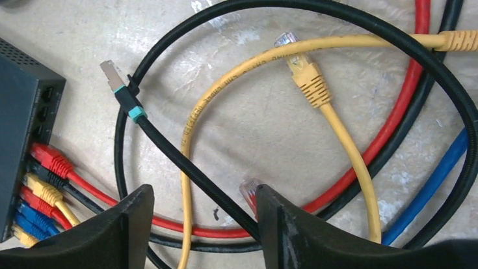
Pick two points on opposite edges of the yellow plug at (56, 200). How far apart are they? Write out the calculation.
True size ≈ 5.3 cm
Edges: (25, 175), (76, 217)
Size in the image = √((76 - 25)² + (217 - 175)²) = 66 px
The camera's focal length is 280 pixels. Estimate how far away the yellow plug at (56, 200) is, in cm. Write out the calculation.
Distance = focal length × true size / size in the image = 280 × 5.3 / 66 = 22.5 cm
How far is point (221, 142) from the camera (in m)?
0.185
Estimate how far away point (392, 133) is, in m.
0.149
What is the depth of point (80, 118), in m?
0.214
